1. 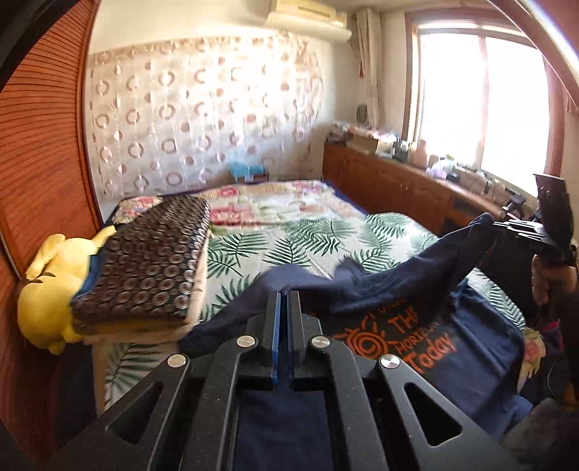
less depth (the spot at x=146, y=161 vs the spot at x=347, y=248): The spot at x=347, y=248
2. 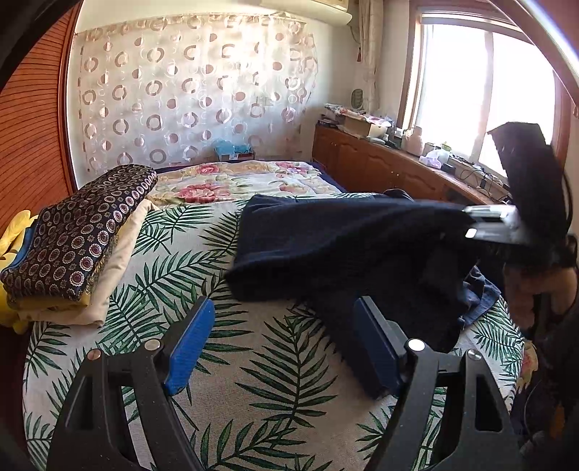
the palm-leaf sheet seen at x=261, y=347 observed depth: 0.2 m
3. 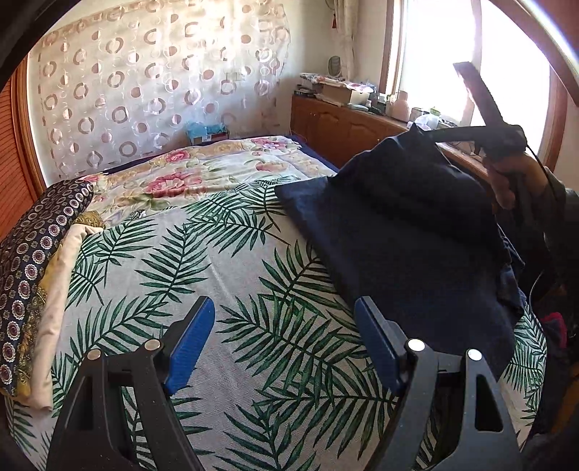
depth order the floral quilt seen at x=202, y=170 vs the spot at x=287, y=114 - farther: The spot at x=287, y=114
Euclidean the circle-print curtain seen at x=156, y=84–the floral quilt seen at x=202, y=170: 1.1 m
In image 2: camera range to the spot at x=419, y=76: 1.2 m
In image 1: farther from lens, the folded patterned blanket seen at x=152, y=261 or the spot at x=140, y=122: The spot at x=140, y=122
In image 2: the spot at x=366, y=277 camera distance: 0.2 m
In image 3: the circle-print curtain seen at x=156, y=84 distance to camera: 1.2 m
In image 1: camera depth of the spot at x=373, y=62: 1.5 m
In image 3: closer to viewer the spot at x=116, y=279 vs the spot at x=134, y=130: The spot at x=116, y=279
